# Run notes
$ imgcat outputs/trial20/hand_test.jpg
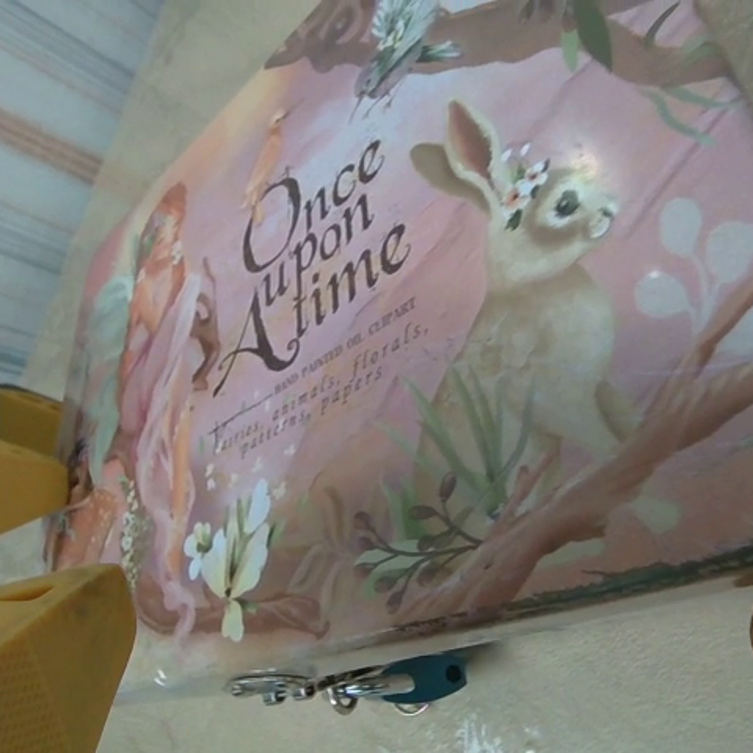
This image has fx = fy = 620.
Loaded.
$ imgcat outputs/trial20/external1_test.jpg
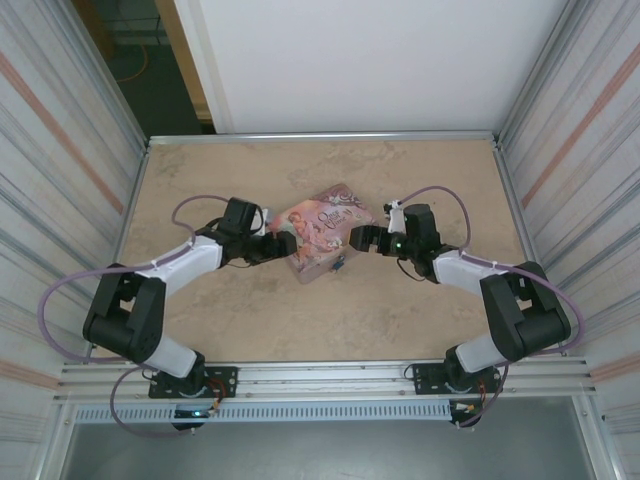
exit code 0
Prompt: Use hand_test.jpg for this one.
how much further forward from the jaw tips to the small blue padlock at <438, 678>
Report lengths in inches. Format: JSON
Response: {"estimate_in": 1.7}

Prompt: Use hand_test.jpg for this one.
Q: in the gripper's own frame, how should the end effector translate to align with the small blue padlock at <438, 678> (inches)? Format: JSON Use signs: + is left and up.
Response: {"left_in": 0.0, "up_in": -3.0}

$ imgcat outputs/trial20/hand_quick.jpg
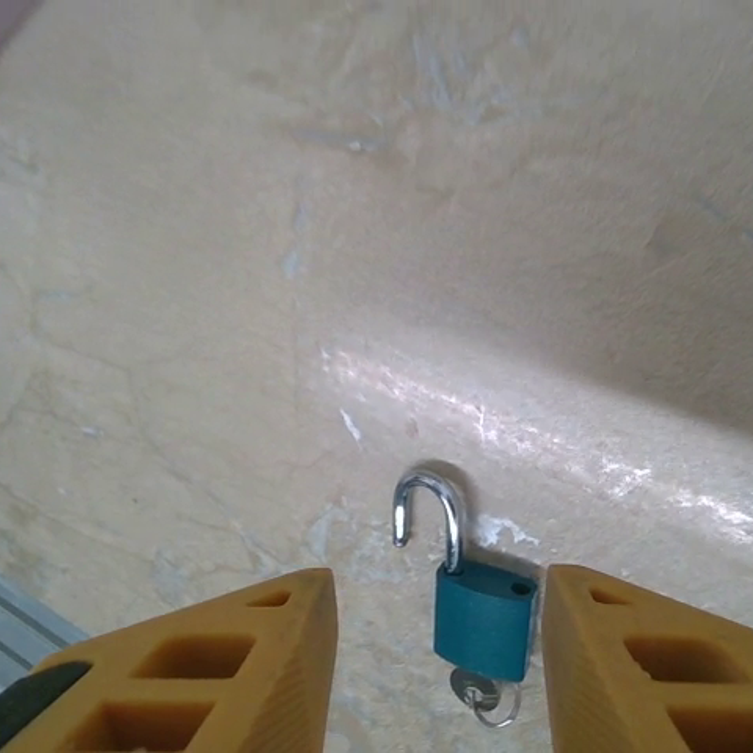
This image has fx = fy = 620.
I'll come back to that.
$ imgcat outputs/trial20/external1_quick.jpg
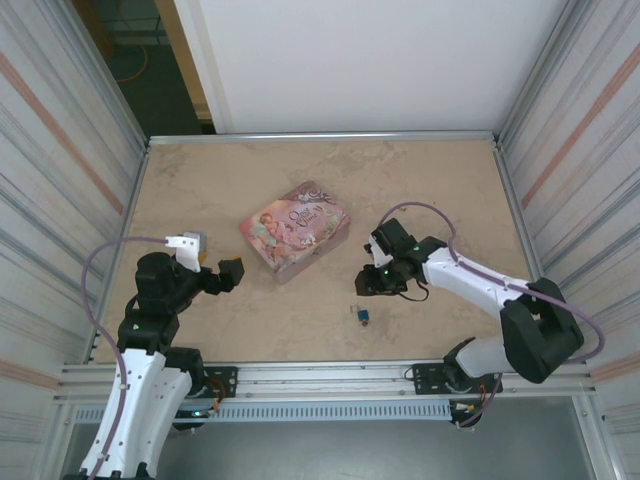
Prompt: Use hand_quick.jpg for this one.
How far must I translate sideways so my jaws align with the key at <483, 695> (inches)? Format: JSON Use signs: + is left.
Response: {"left_in": -0.4}

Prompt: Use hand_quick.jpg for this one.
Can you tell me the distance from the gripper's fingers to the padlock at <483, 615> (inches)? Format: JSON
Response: {"estimate_in": 2.3}

